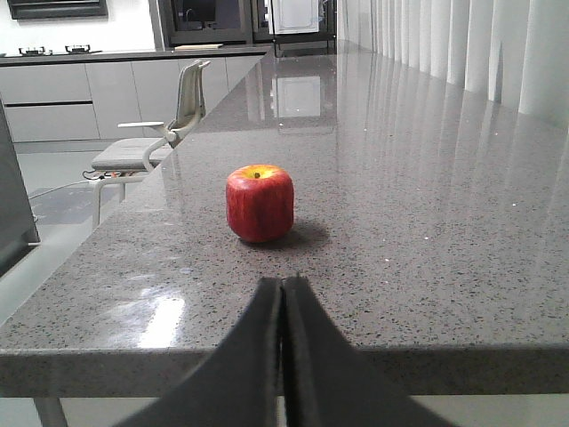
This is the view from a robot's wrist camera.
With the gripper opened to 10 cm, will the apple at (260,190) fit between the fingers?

yes

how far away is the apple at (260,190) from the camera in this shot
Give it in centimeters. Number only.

38.3

